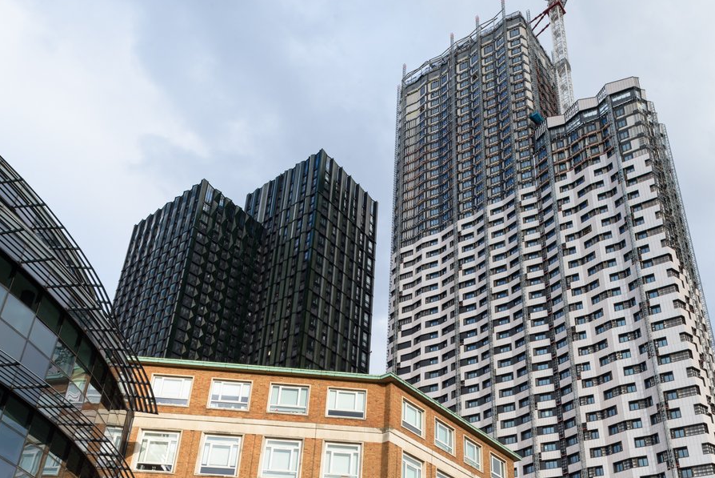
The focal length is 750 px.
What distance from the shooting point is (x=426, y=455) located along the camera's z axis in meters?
44.6

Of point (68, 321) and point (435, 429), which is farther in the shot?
point (435, 429)

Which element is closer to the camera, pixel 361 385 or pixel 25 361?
pixel 25 361

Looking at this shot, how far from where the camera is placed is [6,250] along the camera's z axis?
32553 millimetres

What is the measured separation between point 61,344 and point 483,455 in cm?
2795

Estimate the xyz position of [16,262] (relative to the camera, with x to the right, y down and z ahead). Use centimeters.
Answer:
(-1451, 98, 3289)

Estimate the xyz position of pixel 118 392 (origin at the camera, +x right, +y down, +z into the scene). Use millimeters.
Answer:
(-12793, 8245, 41311)

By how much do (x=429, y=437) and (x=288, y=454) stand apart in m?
8.90

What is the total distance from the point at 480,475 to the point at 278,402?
1457 cm

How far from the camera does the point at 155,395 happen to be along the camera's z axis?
145 feet

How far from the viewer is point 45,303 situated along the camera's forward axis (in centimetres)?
3472

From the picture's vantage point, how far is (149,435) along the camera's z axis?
4264cm

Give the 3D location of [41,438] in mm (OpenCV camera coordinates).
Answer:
(-13649, 8630, 33572)

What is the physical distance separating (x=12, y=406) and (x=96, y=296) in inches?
257

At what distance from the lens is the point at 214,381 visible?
148ft

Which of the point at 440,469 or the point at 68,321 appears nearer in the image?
the point at 68,321

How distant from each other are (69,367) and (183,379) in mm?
9983

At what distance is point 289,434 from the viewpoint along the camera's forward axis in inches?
1691

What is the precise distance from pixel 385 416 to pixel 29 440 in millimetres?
19177

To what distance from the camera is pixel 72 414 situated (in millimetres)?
34953

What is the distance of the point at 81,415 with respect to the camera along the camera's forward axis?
115 feet
